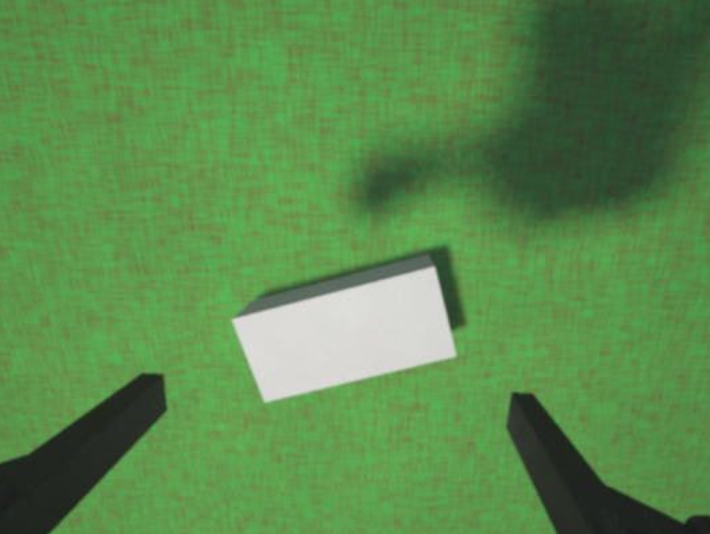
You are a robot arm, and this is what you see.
Q1. If you measured straight from the spot at pixel column 236, row 241 to the block seen at column 346, row 329 with a ruler, what would you get?
A1. 3.5 inches

Q2. How far back from the lens is the block seen at column 346, row 329?
A2. 8.5 inches

Q3. How far from the spot at pixel column 539, row 198 is the spot at pixel column 137, row 291?
A3. 10.2 inches

Q4. Find the distance between the spot at pixel column 539, row 198 and the camera.
A4. 8.8 inches

Q5. i need the depth for the spot at pixel column 296, row 118
A5. 8.8 inches

Q6. What's the z-distance of the spot at pixel column 236, row 241 from the camera?
A6. 9.6 inches

Q7. Out of the spot at pixel column 137, row 291 and the spot at pixel column 327, row 22, which one is the farther away?
A7. the spot at pixel column 137, row 291

